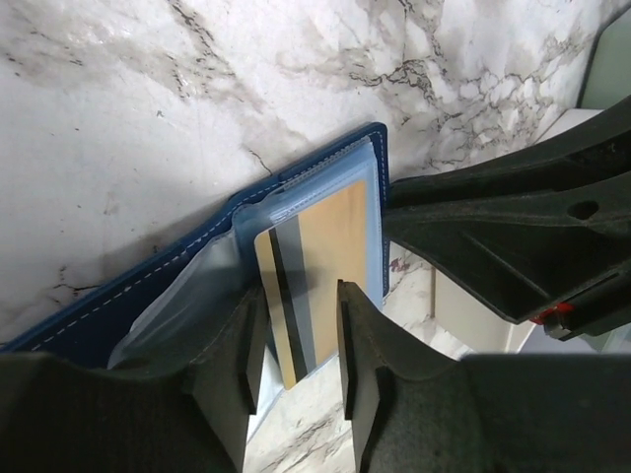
Camera-to-spot at [290, 261] range (centimeters)? No need to be exact. Answer in a sentence.
Answer: The camera sees the spot at [290, 261] at a depth of 14cm.
distance from camera to the spot at [50, 318] (centimeters)? No need to be exact. Answer in a sentence.
Answer: The camera's distance to the spot at [50, 318] comes out to 10cm.
Would you say the spot at [363, 378] is behind the spot at [454, 157], depth-wise, from the camera's view?
Answer: No
Checking: how far is the spot at [140, 371] from my camera right now (centimeters)? No need to be exact. Answer in a sentence.
Answer: The scene depth at the spot at [140, 371] is 6cm.
Out of the spot at [197, 258] and the spot at [80, 61], which one is the farther away? Answer in a sentence.
Answer: Of the pair the spot at [197, 258] and the spot at [80, 61], the one farther out is the spot at [197, 258].
